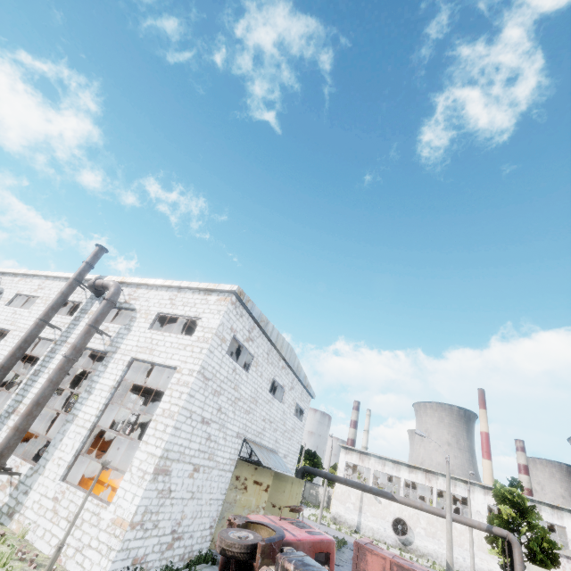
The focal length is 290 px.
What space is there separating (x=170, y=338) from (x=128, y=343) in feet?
8.08

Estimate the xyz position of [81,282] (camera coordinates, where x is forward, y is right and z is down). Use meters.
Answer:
(17.36, -12.40, -0.19)

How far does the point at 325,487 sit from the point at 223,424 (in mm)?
32734

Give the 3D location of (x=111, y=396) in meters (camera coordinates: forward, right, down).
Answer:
(12.95, -7.91, 5.04)

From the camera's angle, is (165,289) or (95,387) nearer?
(95,387)

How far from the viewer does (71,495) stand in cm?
1065

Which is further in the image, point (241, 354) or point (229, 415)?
point (241, 354)

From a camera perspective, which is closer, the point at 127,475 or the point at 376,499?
the point at 127,475

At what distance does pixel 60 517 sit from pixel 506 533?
29.0m

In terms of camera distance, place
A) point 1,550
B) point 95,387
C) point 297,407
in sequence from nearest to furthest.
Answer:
point 1,550
point 95,387
point 297,407

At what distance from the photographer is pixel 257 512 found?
15891 millimetres

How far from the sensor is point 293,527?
917 centimetres

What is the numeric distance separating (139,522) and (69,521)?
2615mm

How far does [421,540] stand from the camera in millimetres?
36250

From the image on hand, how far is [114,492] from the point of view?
42.3 ft

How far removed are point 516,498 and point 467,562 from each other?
18479mm

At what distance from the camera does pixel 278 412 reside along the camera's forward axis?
68.6 ft

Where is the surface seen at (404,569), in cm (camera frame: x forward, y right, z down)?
(907, 378, 903)

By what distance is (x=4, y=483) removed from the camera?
1176cm

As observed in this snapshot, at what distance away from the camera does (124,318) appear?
24.0 m

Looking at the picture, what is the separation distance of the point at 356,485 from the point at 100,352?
24.2 metres

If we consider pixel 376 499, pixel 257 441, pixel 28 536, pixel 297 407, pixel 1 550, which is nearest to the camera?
pixel 1 550

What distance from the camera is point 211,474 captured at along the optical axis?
44.7ft
